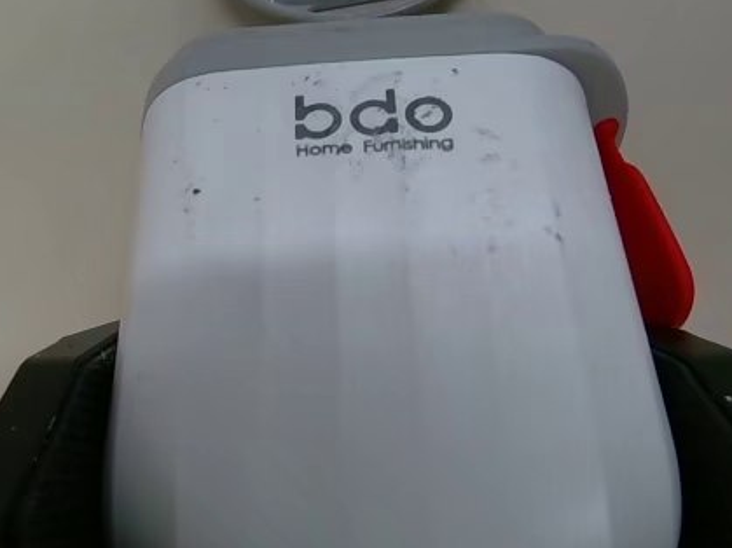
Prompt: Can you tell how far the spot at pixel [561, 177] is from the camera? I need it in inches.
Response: 3.2 inches

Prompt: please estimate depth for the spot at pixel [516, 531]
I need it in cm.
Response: 6.4 centimeters

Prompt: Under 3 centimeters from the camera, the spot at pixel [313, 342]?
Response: no

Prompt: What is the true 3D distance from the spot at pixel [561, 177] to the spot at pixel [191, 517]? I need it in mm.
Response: 56 millimeters

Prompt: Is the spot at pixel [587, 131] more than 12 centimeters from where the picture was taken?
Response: no

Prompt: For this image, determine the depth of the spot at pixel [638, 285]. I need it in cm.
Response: 9.7 centimeters

